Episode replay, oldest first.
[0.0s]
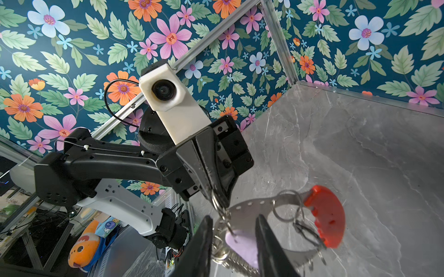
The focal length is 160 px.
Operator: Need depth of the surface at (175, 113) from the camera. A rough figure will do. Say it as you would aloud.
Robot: seventeen centimetres
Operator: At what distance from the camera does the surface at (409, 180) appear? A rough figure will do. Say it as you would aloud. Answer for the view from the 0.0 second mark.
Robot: thirty-two centimetres
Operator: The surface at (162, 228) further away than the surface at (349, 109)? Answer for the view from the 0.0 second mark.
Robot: no
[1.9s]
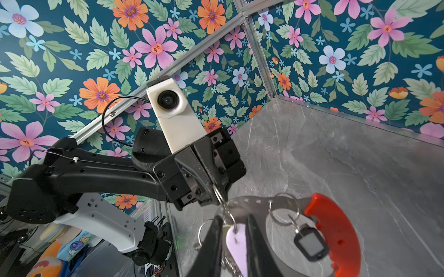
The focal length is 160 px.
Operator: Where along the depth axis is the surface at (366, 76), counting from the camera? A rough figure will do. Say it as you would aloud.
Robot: forty-five centimetres
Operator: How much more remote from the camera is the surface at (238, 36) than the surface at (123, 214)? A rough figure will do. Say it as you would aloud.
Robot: thirty-two centimetres
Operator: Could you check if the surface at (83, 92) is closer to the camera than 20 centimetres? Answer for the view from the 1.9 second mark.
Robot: no
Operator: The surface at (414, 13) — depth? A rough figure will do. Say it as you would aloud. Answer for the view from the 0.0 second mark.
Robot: thirty-two centimetres
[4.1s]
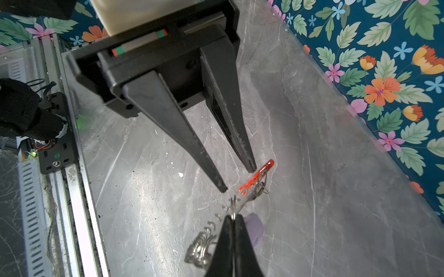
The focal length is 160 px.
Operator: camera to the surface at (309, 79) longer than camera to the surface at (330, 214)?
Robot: yes
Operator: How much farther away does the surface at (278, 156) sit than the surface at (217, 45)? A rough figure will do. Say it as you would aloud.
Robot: thirty-two centimetres
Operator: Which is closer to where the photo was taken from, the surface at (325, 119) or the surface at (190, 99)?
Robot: the surface at (190, 99)
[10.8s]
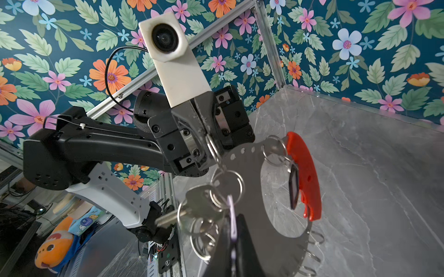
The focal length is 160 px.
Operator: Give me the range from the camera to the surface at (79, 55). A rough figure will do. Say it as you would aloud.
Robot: fifty-one centimetres
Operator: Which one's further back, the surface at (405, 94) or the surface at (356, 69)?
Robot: the surface at (356, 69)
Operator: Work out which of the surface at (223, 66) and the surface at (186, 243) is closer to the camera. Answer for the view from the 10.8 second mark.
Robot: the surface at (186, 243)
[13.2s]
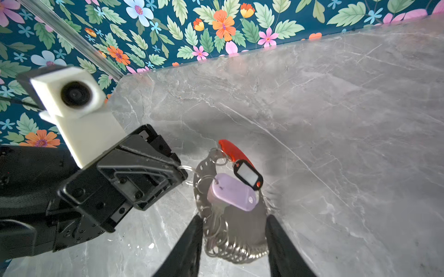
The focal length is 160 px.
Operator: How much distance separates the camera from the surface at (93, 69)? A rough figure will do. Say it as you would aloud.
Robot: sixty-nine centimetres
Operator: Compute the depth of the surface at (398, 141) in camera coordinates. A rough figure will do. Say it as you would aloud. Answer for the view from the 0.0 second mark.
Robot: thirty-eight centimetres
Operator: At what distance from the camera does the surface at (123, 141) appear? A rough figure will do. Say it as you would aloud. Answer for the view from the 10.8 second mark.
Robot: twenty-five centimetres
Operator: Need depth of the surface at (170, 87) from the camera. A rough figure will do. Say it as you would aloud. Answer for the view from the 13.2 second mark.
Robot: fifty-five centimetres
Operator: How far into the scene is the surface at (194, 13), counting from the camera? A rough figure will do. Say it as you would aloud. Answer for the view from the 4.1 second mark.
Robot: nine centimetres
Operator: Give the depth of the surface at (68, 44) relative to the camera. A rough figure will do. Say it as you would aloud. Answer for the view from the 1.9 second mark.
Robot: forty-eight centimetres
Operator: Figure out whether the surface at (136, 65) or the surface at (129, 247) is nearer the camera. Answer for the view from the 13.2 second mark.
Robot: the surface at (129, 247)
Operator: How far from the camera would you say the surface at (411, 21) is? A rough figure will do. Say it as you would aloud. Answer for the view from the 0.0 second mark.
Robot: thirty-three centimetres
